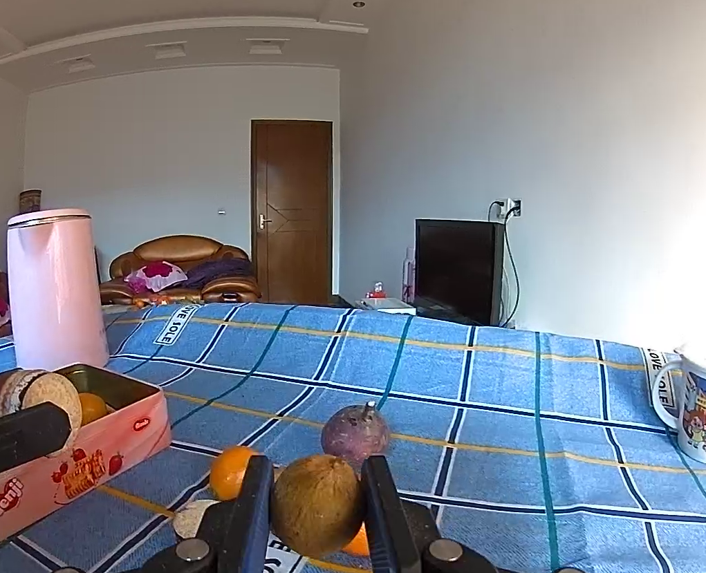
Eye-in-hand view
Please compare the spot at <338, 41> and the kiwi located at <318, 504> and say which is nearer to the camera.
Answer:
the kiwi located at <318, 504>
In this picture, how far from the camera is the spot at <75, 190>? Give it in m.
Answer:
3.8 m
Find the distance between the spot at <507, 153> and the camera. Give it in m.
Answer:
1.8 m
Quick one: depth of the spot at <282, 55>? Give it in m.
Answer:
4.0 m
Say how much deeper the spot at <269, 296> sits than the spot at <480, 183>. Give it in m.
Answer:
2.6 m
From where this photo was taken, how far away is the spot at <449, 33>? Give it in m.
Answer:
2.1 m
